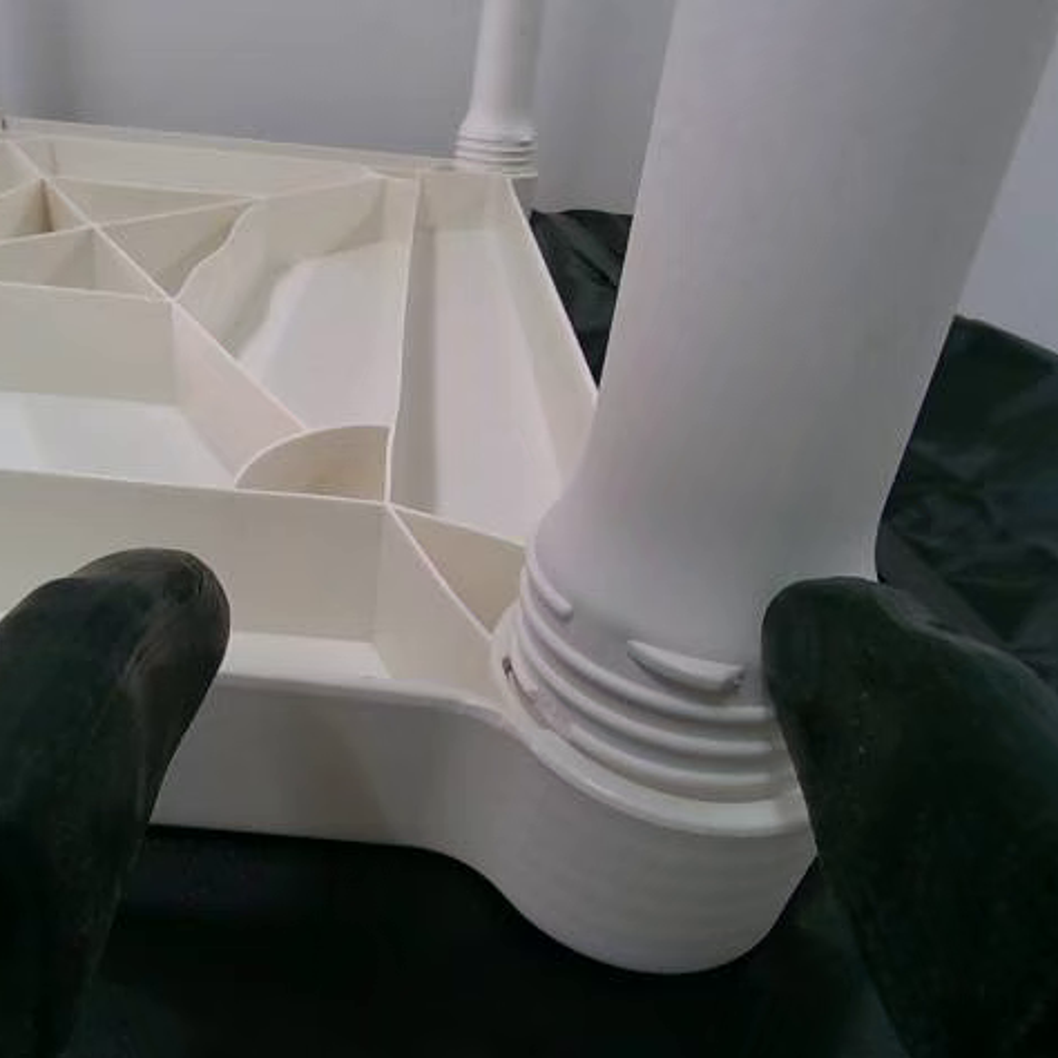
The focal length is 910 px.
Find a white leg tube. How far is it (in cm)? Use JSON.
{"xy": [826, 157], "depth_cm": 8.1}
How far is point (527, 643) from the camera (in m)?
0.121
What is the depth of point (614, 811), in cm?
11.0
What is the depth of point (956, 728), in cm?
6.7
